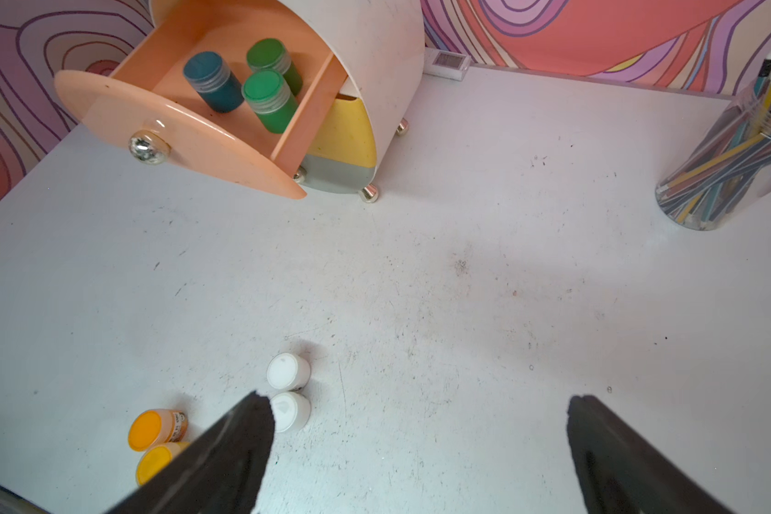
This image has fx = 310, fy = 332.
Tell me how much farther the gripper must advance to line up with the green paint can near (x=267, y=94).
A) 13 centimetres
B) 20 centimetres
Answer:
B
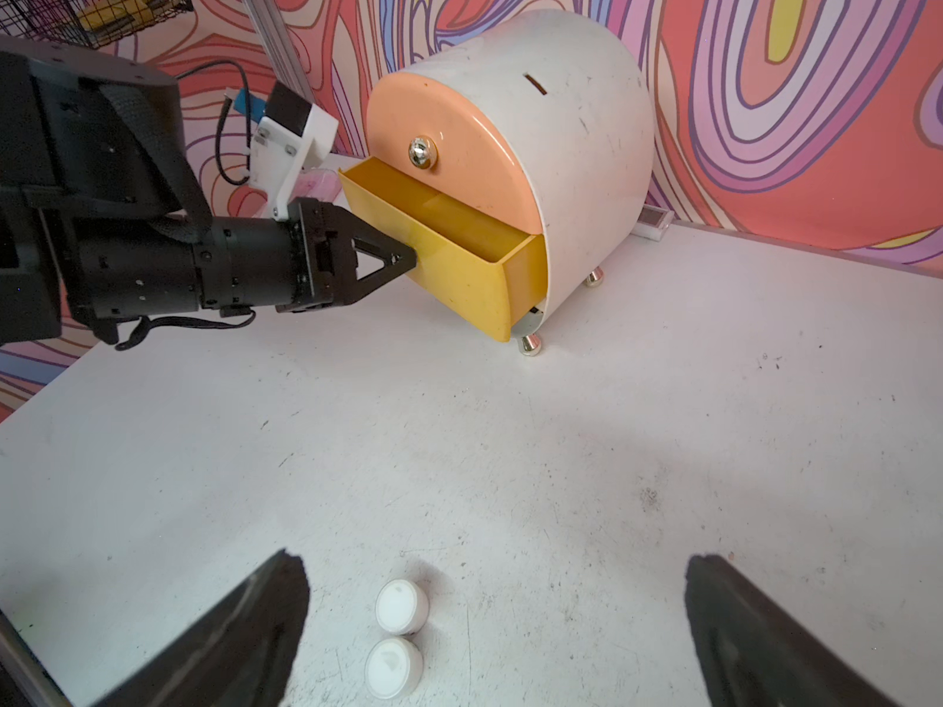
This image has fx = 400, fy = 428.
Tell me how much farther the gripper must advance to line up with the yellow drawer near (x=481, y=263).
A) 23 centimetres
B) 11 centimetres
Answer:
A
